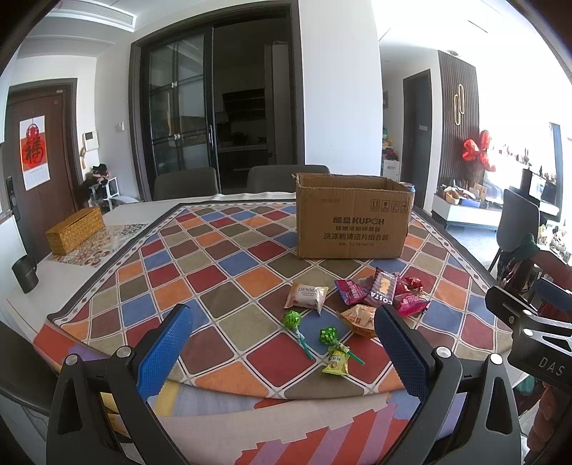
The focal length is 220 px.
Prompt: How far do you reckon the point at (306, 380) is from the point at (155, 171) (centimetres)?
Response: 211.6cm

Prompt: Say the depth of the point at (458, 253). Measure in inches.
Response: 17.0in

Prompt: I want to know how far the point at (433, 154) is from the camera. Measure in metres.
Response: 2.143m

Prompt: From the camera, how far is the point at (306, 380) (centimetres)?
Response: 21.5cm

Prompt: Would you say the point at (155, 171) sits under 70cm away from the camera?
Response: No

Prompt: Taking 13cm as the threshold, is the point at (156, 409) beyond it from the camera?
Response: Yes

